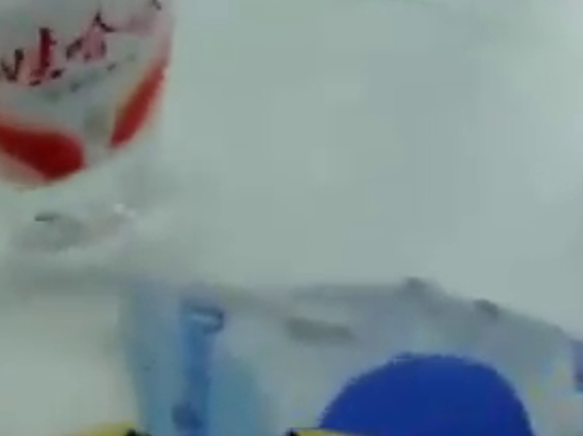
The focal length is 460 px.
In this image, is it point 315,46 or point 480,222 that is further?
point 315,46

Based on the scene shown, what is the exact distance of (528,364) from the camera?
0.175m

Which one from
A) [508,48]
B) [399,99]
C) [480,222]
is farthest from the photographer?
[508,48]

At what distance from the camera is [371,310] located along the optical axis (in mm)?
169

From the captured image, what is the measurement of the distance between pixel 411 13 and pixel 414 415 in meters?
0.287

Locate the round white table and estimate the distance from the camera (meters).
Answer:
(360, 41), 0.270 meters

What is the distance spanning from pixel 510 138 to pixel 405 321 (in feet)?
0.564

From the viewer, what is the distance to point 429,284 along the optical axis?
189mm

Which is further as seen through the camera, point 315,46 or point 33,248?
point 315,46

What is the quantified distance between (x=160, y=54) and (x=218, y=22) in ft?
0.546

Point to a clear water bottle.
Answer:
(48, 20)

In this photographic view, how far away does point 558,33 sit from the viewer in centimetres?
44.3

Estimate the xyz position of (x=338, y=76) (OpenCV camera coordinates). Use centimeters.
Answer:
(2.8, -7.8, 24.4)

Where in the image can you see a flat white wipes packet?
(360, 428)

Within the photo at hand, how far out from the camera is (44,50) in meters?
0.068

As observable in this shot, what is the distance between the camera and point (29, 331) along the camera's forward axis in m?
0.130

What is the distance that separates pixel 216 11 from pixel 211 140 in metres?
0.102

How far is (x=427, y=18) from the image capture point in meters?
0.324

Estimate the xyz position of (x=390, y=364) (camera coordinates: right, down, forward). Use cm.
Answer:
(3.6, 5.0, 15.4)

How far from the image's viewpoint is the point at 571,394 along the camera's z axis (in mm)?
172
